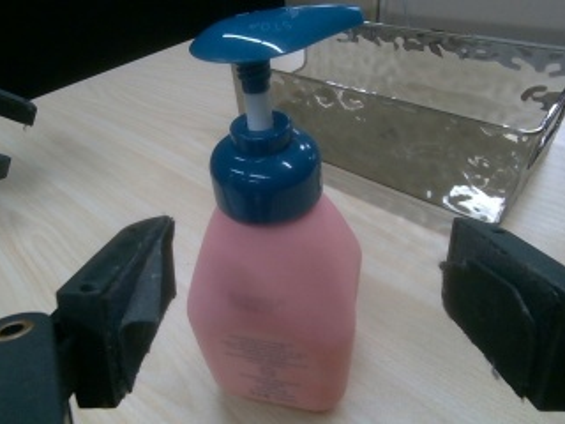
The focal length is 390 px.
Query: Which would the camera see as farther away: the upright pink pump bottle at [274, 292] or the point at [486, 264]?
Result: It's the upright pink pump bottle at [274, 292].
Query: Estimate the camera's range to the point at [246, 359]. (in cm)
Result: Approximately 15.9 centimeters.
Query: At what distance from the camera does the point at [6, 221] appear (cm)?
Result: 31.8 centimeters from the camera.
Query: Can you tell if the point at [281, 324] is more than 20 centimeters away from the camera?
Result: No
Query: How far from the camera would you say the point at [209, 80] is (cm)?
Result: The point at [209, 80] sits about 51.9 centimeters away.
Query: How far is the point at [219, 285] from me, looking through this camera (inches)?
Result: Maybe 5.5 inches.
